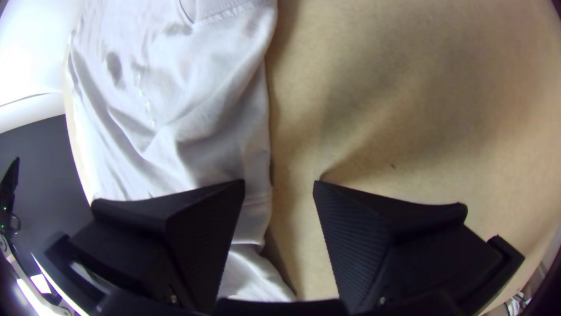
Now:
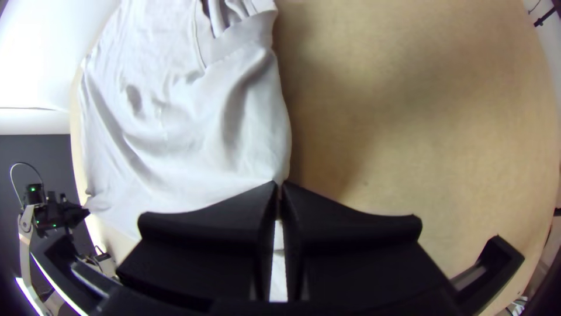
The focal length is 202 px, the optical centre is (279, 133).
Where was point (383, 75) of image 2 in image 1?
[420, 28]
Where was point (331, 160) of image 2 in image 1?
[350, 134]
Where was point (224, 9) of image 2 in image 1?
out of view
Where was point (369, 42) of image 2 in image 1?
out of view
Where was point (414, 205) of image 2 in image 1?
[444, 194]
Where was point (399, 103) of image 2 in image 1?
[439, 65]
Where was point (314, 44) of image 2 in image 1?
out of view
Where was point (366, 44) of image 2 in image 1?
out of view
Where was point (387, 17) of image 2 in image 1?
out of view
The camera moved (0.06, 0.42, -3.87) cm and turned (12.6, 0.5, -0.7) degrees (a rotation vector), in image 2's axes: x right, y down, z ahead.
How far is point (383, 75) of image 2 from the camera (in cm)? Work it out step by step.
Match in image 1: (420, 28)
Lens distortion: too large to triangulate
Depth by eye: about 12.6 cm
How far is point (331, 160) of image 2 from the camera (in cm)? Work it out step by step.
Match in image 1: (350, 134)
Lens distortion: small
Corrected for the turn = (350, 134) rotated by (-12.6, -0.5, 0.7) degrees = (350, 180)
Disparity in y = 180 - 160 = 20 px
Pixels from centre = 180 - 133 = 47 px
Depth = (focal length * move down - pixels from centre * move ahead) / disparity = (202 * 0.42 - 47 * (-3.87)) / 20 = (84.84 - (-181.89)) / 20 = 266.73 / 20 = 13.3 cm
